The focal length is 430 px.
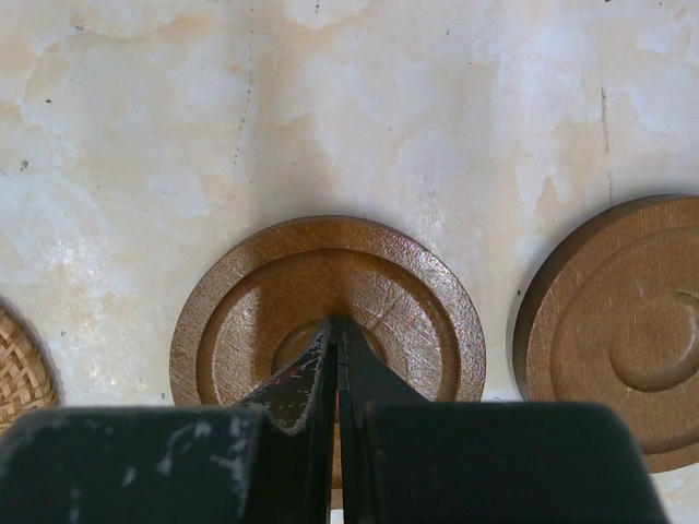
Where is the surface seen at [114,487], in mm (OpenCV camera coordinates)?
(-17, 16, 30)

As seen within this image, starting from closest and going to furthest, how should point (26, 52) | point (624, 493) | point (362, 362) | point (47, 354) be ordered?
point (624, 493) < point (362, 362) < point (26, 52) < point (47, 354)

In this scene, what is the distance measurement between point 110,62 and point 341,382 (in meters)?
0.119

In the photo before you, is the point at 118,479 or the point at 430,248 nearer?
the point at 118,479

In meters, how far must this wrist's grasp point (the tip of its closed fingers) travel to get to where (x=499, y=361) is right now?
0.065

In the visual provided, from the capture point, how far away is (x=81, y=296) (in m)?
0.146

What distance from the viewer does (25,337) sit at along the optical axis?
0.145 meters

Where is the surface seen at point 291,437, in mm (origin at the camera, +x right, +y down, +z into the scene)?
(-6, 17, 43)

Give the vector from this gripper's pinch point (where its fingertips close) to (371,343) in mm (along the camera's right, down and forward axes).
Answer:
(12, 7, 2)

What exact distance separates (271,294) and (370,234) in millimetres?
39

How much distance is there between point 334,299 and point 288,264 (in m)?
0.020

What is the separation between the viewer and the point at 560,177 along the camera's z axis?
14.8 cm

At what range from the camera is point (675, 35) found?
0.459ft

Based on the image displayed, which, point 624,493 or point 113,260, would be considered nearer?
point 624,493

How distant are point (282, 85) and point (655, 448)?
0.195m

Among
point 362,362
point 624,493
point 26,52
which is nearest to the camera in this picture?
point 624,493

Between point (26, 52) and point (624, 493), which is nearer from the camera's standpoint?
point (624, 493)

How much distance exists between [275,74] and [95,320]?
0.341ft

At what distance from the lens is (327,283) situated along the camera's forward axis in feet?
0.477

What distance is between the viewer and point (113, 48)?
0.129m

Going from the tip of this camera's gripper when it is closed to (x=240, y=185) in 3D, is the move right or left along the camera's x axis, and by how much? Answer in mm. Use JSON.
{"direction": "left", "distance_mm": 32}

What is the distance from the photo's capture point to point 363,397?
0.261 feet

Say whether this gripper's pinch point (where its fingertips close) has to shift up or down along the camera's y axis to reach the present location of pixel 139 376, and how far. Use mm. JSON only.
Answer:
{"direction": "down", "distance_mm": 20}

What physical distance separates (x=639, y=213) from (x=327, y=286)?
0.108 metres

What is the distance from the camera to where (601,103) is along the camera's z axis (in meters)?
0.143

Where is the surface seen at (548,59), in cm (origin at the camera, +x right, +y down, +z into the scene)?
(6.5, -6.8, 13.9)

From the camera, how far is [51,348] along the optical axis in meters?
0.150
